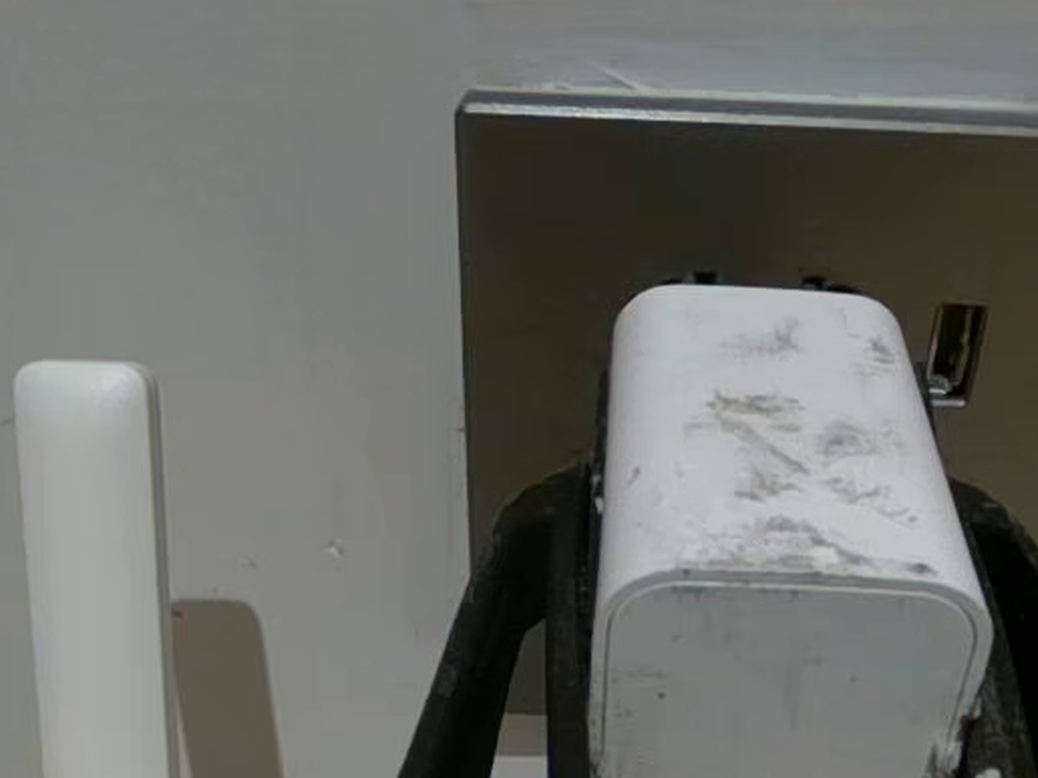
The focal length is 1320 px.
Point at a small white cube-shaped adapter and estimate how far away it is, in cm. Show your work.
Pixel: (793, 632)
Opposite edges: (593, 653), (982, 670)
Size in the image = √((982 - 593)² + (670 - 653)²) = 389 px
Real size ≈ 2.9 cm
Depth = focal length · real size / size in the image = 1320 · 2.9 / 389 = 9.8 cm
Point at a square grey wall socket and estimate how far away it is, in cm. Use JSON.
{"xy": [1000, 216], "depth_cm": 15.4}
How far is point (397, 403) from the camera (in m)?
0.17
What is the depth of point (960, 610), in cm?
9.6
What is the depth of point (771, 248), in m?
0.16
